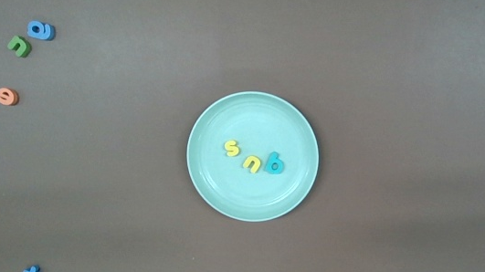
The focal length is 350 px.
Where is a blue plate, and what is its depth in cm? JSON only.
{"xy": [266, 125], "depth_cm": 54.4}
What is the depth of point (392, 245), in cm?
58.6
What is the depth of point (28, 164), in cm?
56.8
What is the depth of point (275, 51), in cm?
52.8
